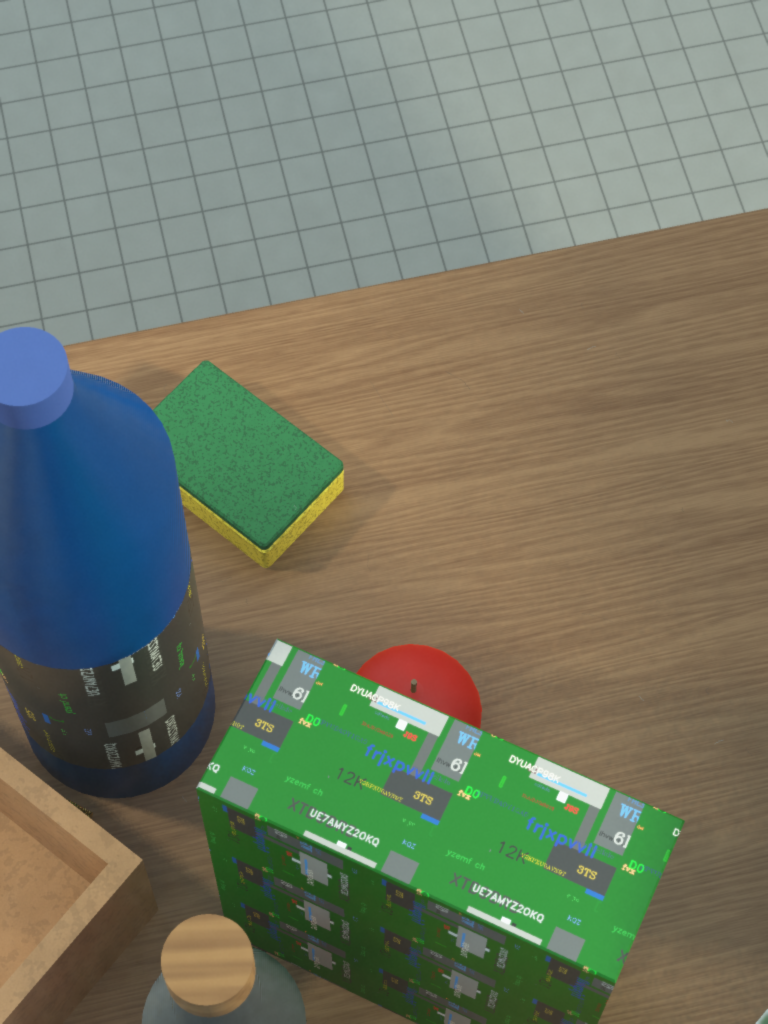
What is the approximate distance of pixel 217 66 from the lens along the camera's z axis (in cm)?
193.8

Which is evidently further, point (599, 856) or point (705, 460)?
point (705, 460)

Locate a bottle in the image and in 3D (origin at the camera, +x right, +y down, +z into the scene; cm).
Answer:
(95, 579), at (-10.2, 2.4, 74.5)

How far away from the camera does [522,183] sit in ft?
6.18

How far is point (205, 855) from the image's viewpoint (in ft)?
3.08

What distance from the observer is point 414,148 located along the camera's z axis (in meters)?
1.90

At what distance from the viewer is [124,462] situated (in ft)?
2.41

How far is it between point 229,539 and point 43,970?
0.24 meters

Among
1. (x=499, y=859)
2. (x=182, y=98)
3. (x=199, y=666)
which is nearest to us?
(x=499, y=859)

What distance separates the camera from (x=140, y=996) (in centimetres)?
91.1

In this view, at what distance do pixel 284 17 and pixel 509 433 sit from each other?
3.385 ft

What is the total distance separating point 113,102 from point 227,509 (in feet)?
3.35

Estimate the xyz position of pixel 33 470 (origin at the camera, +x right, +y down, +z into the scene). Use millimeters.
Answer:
(-118, -14, 713)

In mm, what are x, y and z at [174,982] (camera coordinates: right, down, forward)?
(-68, 152, 682)

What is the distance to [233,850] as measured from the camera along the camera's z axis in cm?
79.8

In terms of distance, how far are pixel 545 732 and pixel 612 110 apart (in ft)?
3.51

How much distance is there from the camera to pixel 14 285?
6.009ft

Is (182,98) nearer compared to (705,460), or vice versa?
(705,460)
